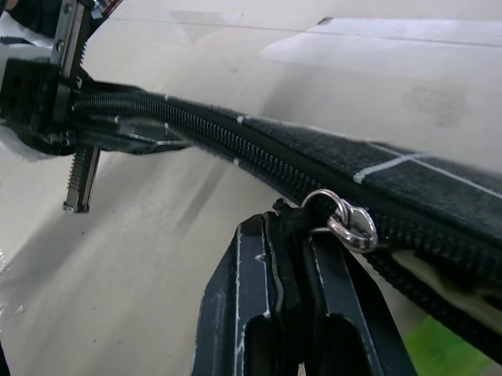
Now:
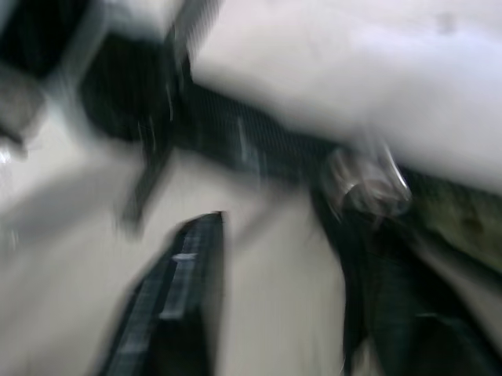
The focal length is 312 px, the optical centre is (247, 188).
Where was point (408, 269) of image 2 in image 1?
on the gripper
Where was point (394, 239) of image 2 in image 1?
on the gripper
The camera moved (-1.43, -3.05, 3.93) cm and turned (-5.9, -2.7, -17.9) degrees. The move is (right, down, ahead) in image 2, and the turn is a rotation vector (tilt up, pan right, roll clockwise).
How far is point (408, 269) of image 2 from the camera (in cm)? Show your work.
Match in image 1: it moves with the camera, so can't triangulate
Depth by eye: about 7.2 cm
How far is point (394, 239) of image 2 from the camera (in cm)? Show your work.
Match in image 1: it moves with the camera, so can't triangulate
Depth by eye: about 7.9 cm
